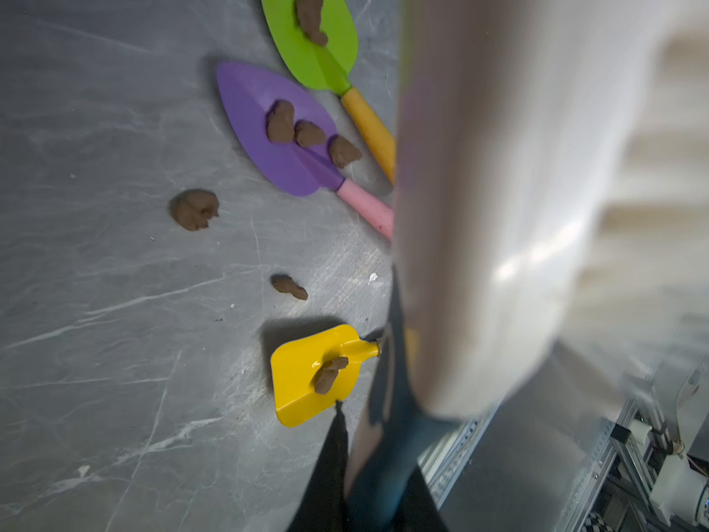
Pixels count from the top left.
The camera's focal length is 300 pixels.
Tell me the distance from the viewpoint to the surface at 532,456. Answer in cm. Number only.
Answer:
47.5
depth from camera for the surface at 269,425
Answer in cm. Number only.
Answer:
26.9
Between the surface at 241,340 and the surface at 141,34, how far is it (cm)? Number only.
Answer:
20.7
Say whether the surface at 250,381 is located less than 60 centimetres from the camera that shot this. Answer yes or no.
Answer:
yes
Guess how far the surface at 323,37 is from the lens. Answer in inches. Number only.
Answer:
9.3
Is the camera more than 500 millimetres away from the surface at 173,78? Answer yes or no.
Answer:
no
